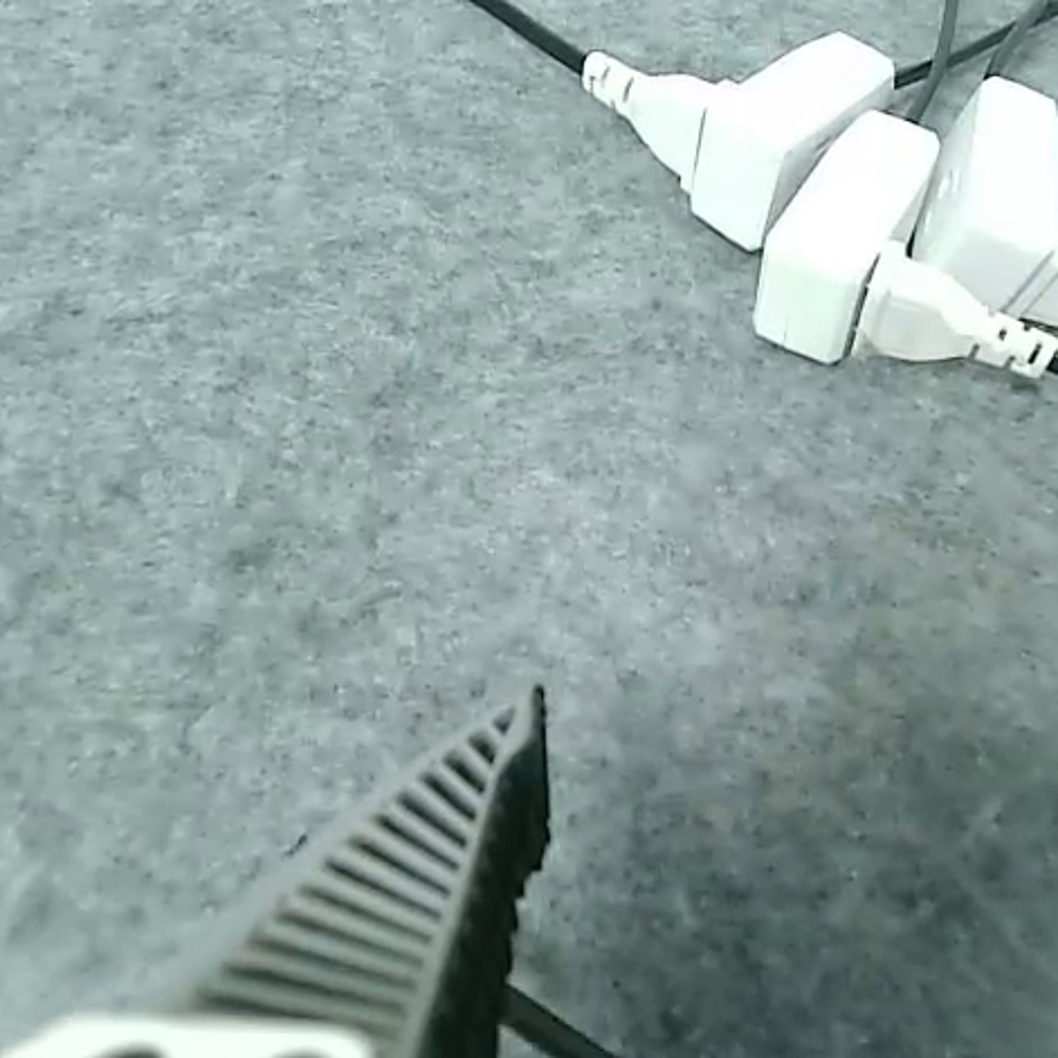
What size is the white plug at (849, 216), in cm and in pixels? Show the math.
True size: about 4.4 cm
Opposite edges: (781, 344), (901, 120)
Size in pixels = sqrt((901 - 781)^2 + (344 - 120)^2) = 254 px
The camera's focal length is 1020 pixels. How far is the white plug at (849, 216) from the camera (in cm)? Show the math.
Distance = focal length * true size / size in pixels = 1020 * 4.4 / 254 = 17.7 cm
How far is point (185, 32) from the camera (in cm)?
18.8
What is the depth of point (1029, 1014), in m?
0.14
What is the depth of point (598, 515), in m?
0.16
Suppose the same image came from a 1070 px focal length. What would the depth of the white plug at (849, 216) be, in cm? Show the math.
Distance = focal length * true size / size in pixels = 1070 * 4.4 / 254 = 18.5 cm
